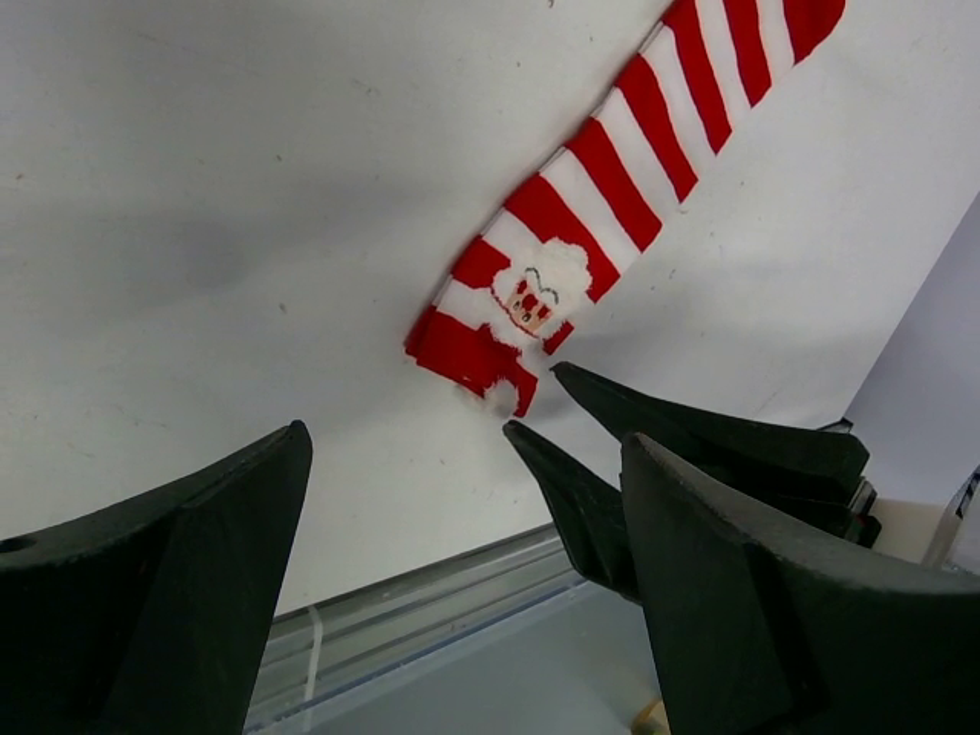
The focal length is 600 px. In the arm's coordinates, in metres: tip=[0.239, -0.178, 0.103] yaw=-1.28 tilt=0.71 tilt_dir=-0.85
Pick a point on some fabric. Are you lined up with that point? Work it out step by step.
Fabric: at (570, 230)
Where the gripper would land if it went straight down: (307, 297)
Offset right in the image ≈ 0.112 m
Offset up in the image ≈ 0.003 m
Image right, in the arm's axes = (cos(yaw), sin(yaw)) = (cos(-1.28), sin(-1.28)) = (0.287, -0.958)
Image up, in the arm's axes = (-sin(yaw), cos(yaw)) = (0.958, 0.287)
Move = offset right × image right + offset up × image up = 0.112 × (0.287, -0.958) + 0.003 × (0.958, 0.287) = (0.035, -0.106) m
New position = tip + move = (0.239, -0.178) + (0.035, -0.106) = (0.274, -0.284) m
Length of the move = √(0.035² + (-0.106)²) = 0.112 m
Lined up (within 0.02 m)? 0.112 ≥ 0.02, so no
